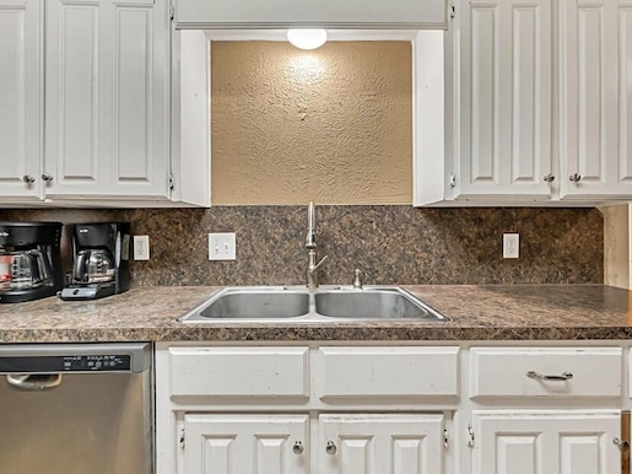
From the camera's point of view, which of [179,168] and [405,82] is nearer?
[179,168]

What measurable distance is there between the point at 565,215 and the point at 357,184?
0.98 meters

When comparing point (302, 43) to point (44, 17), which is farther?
point (302, 43)

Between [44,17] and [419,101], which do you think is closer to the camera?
[44,17]

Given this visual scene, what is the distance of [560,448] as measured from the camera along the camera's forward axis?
1222 millimetres

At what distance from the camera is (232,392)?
3.94 ft

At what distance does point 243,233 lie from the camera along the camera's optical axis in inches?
77.0

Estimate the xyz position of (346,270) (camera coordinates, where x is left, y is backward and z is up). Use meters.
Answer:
(-0.14, -1.96, -0.16)

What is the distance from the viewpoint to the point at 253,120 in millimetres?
1997

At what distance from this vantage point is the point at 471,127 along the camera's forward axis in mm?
1581

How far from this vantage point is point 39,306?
4.88 feet

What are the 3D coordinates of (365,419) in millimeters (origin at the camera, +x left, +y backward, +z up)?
(-144, -1222, -539)

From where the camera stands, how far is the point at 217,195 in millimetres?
1973

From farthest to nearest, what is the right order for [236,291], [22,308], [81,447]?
[236,291]
[22,308]
[81,447]

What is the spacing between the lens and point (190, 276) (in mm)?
1933

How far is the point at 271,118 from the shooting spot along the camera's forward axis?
200 centimetres

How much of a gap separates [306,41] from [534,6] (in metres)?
0.91

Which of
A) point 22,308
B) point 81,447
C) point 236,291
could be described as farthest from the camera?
point 236,291

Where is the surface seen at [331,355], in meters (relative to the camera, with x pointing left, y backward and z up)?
(-0.05, -1.22, -0.35)

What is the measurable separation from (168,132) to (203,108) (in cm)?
37

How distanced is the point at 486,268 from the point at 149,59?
66.7 inches

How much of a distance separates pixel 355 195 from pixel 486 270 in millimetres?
709

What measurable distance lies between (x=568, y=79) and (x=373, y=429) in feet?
4.75
